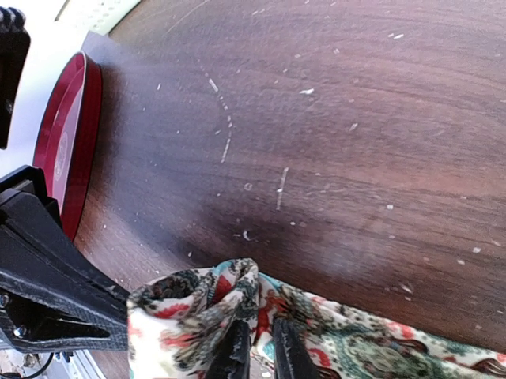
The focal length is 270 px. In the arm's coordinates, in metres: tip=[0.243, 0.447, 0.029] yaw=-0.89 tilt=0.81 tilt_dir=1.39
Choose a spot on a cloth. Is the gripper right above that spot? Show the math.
Cloth: at (182, 313)
Where the gripper would land: (261, 332)
Error right in the image ≈ -0.002 m
Error up in the image ≈ 0.015 m
Image right, in the arm's axes = (cos(yaw), sin(yaw)) = (cos(-0.89), sin(-0.89)) = (0.629, -0.777)
Image up, in the arm's axes = (-sin(yaw), cos(yaw)) = (0.777, 0.629)
Move = error right * image right + error up * image up = -0.002 * (0.629, -0.777) + 0.015 * (0.777, 0.629) = (0.010, 0.011) m
Target = tip + move = (0.243, 0.447) + (0.010, 0.011) = (0.253, 0.458) m
Distance to move = sqrt(0.010^2 + 0.011^2) = 0.015 m
Lined up (within 0.02 m)? 0.015 < 0.02, so yes
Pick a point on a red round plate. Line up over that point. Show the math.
Red round plate: at (67, 134)
Where the gripper would land: (261, 332)
Error right in the image ≈ -0.349 m
Error up in the image ≈ 0.181 m
Image right, in the arm's axes = (cos(yaw), sin(yaw)) = (cos(-0.89), sin(-0.89)) = (0.629, -0.777)
Image up, in the arm's axes = (-sin(yaw), cos(yaw)) = (0.777, 0.629)
Move = error right * image right + error up * image up = -0.349 * (0.629, -0.777) + 0.181 * (0.777, 0.629) = (-0.079, 0.385) m
Target = tip + move = (0.243, 0.447) + (-0.079, 0.385) = (0.164, 0.832) m
Distance to move = sqrt((-0.079)^2 + 0.385^2) = 0.393 m
Lined up to begin with (within 0.02 m)? 0.393 >= 0.02, so no
